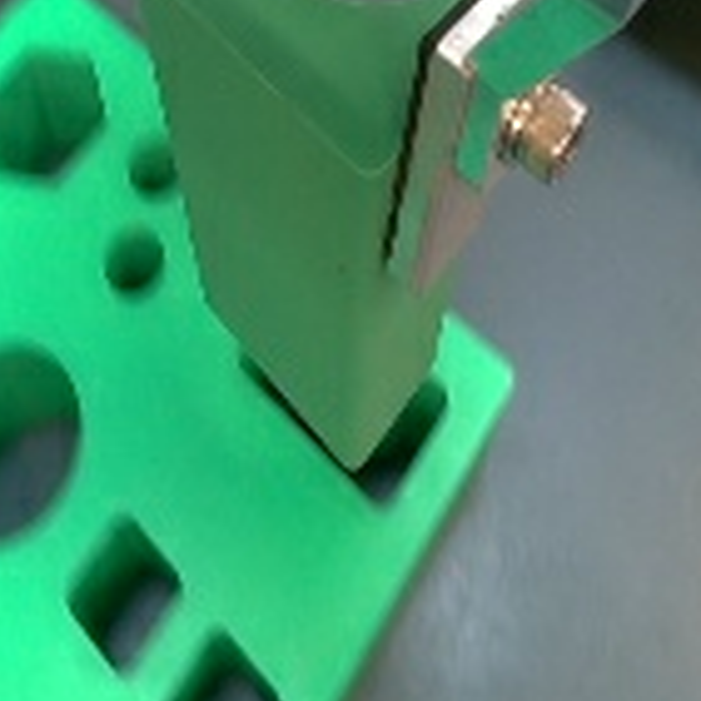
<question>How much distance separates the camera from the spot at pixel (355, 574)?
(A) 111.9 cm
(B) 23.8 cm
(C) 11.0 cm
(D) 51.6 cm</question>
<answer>B</answer>
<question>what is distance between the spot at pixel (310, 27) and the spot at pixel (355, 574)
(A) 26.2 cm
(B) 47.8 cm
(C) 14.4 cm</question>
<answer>C</answer>
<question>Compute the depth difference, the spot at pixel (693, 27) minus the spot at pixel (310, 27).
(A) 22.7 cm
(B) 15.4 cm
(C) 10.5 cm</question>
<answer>A</answer>
